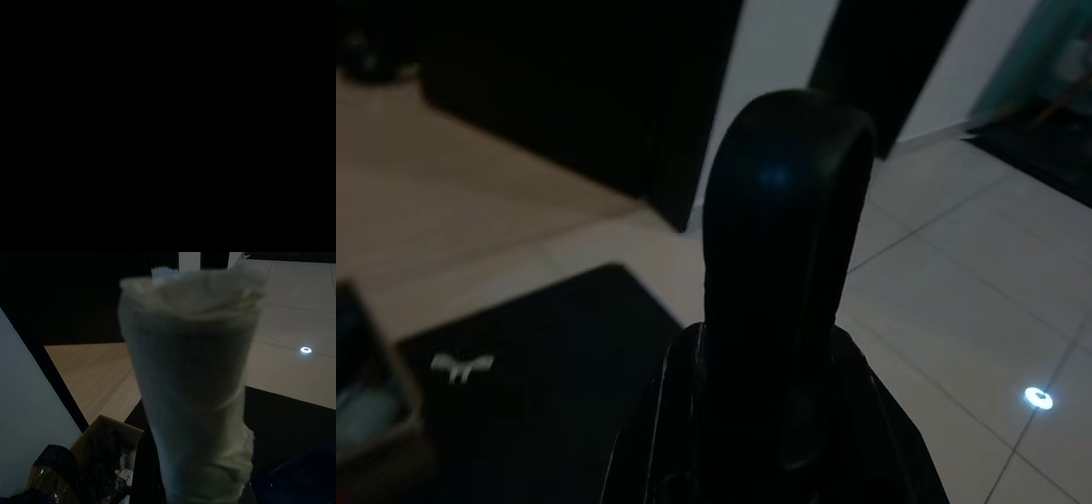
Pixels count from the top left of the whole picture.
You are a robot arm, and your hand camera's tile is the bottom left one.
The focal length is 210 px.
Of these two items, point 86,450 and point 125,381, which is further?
point 125,381

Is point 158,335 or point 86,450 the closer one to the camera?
point 158,335

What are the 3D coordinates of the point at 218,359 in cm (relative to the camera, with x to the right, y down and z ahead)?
(3.0, -1.0, 12.7)

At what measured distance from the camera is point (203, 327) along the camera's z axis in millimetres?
116

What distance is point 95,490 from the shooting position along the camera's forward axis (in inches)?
23.97

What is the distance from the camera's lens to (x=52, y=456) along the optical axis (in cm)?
59.9

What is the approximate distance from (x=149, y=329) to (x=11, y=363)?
0.516 metres

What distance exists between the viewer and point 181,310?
4.46 inches

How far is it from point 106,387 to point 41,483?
66.6 centimetres

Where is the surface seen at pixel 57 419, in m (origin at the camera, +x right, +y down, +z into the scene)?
(-0.349, 0.131, 0.673)

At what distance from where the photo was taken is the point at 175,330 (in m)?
0.118

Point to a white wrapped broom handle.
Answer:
(189,383)

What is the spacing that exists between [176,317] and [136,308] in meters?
0.025

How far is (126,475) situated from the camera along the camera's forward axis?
71.8 cm

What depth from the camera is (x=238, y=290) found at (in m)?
0.103

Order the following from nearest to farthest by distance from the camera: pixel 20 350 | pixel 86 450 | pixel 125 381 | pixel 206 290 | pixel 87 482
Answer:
pixel 206 290 < pixel 20 350 < pixel 87 482 < pixel 86 450 < pixel 125 381

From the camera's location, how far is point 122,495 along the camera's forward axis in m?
0.684
